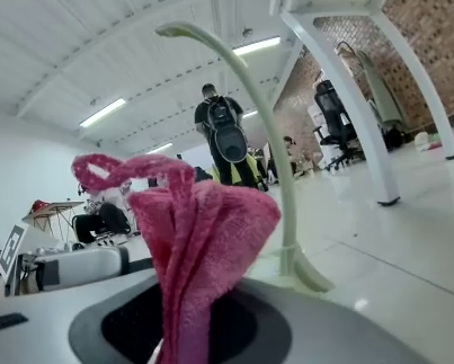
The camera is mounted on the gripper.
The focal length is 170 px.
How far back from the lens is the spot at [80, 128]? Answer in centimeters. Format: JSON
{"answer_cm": 326.9}

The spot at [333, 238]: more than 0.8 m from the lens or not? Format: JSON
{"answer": false}

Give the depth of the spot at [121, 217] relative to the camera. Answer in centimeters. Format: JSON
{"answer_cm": 162.5}

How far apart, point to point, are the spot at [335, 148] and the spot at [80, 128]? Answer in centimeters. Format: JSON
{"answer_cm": 573.4}

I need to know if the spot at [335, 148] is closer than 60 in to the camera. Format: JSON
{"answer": false}

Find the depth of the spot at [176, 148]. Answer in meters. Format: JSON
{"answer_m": 6.270}

